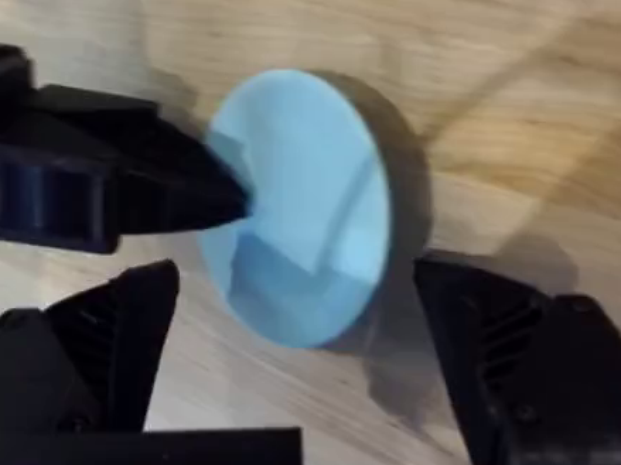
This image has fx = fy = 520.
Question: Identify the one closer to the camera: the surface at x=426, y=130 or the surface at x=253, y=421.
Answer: the surface at x=426, y=130

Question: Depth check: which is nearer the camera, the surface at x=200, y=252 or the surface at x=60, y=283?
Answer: the surface at x=200, y=252

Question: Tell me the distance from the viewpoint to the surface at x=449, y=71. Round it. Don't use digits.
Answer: twenty centimetres

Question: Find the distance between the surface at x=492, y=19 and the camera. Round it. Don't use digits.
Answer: nineteen centimetres

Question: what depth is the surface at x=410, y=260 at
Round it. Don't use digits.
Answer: twenty-two centimetres

